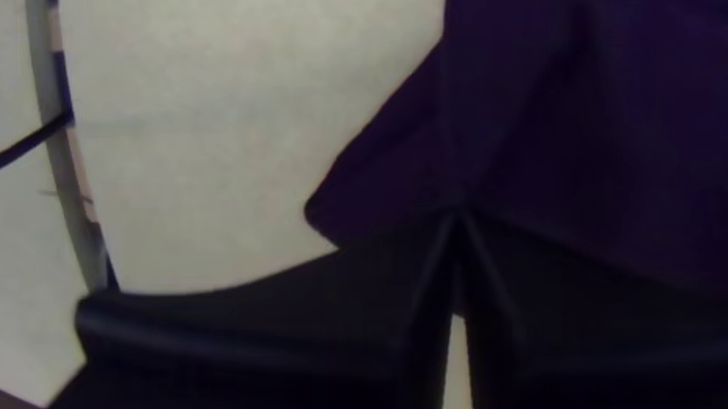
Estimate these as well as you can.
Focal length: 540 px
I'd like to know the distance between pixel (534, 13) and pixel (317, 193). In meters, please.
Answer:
0.073 m
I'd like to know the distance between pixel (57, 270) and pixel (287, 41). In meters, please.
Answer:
0.137 m
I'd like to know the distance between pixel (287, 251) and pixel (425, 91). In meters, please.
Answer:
0.063 m
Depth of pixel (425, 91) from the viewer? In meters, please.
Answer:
0.131 m
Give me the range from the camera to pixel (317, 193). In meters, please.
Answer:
0.146 m
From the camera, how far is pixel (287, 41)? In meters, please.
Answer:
0.138 m
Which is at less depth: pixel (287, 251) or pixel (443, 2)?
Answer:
pixel (443, 2)
